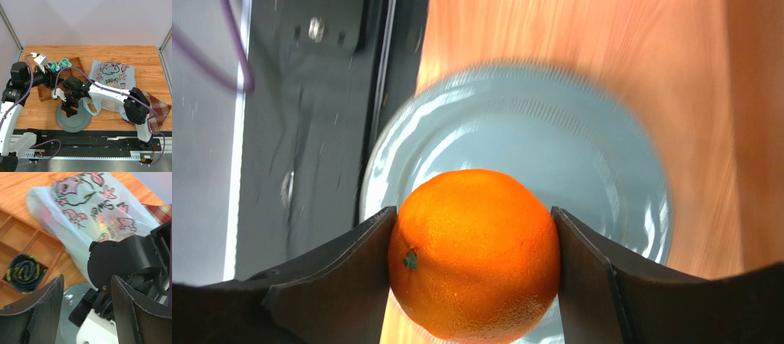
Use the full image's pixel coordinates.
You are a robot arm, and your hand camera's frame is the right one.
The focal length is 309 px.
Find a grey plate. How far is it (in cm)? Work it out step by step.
Location: (603, 165)
Edges: (383, 131), (662, 172)
Size in the image = sqrt((662 - 383)^2 + (172 - 131)^2) = 282 px
Real size ≈ 18.9 cm
Depth = focal length * real size / size in the image = 309 * 18.9 / 282 = 20.7 cm
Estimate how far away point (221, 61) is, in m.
0.270
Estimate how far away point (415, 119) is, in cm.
22.3
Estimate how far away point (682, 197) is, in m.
0.208
